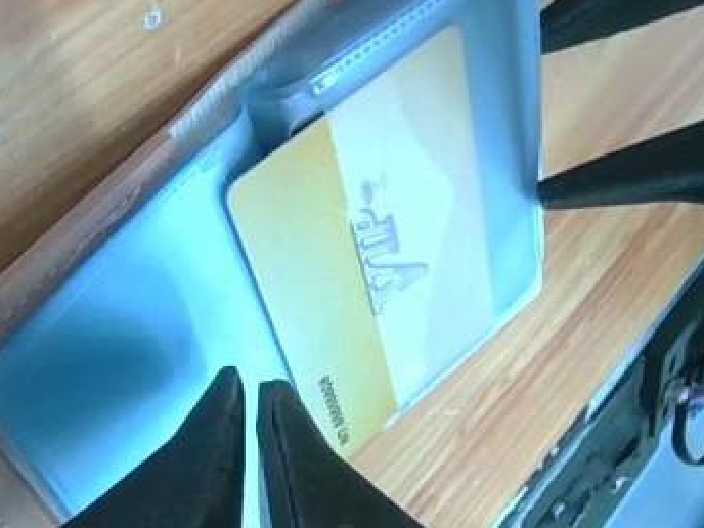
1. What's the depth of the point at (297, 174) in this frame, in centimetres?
14.8 cm from the camera.
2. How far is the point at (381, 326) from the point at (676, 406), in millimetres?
The distance is about 299 mm.
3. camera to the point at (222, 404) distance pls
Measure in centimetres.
It's about 12.3 cm away.
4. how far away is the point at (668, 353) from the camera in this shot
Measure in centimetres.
The depth is 41.2 cm.
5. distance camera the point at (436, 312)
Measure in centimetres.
Its depth is about 19.6 cm.
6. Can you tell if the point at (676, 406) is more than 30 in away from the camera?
nope
